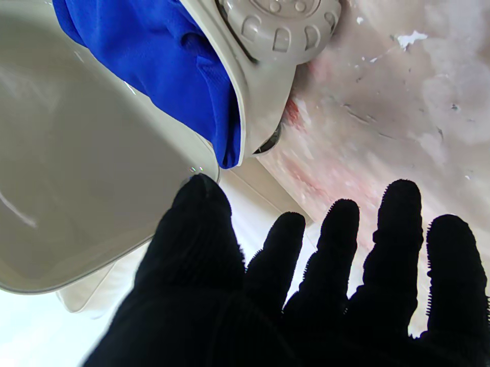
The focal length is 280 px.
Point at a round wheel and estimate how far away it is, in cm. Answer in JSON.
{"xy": [283, 28], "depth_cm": 12.3}
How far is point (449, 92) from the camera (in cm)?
12.7
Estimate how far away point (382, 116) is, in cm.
17.2
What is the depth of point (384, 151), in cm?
19.4
